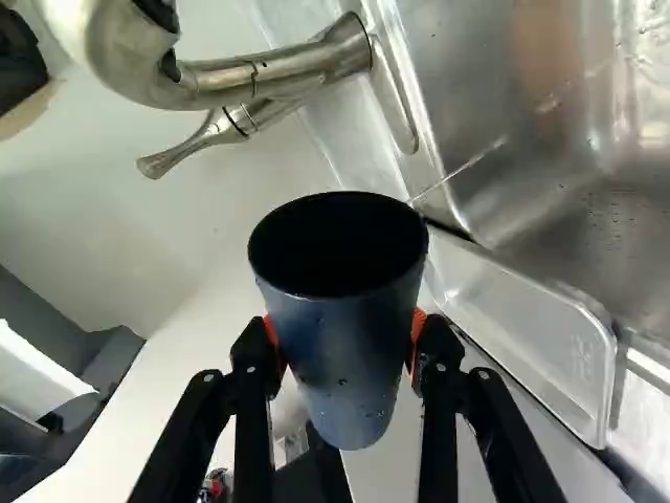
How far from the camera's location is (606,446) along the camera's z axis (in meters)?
0.28

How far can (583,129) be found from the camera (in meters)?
0.28

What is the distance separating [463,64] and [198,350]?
59.1 cm

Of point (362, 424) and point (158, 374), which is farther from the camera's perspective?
point (158, 374)

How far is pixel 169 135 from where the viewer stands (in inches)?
13.30

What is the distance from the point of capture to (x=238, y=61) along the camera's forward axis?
188mm

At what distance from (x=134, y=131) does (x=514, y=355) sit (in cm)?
62.3

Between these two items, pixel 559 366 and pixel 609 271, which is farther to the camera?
pixel 559 366

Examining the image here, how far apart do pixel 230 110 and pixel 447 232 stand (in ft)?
1.01

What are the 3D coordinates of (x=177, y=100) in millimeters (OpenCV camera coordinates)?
(-105, -102, 154)

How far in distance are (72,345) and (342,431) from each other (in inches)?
18.90

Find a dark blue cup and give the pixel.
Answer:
[351,393]

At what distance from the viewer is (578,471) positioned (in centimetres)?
28.2

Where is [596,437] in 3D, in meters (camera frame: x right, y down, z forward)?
(0.268, 0.186, 0.255)

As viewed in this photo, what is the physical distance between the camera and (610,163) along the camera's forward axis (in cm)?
27.8

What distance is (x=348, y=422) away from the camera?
0.12 m

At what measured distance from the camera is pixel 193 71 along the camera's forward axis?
0.16 metres

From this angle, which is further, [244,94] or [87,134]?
[87,134]
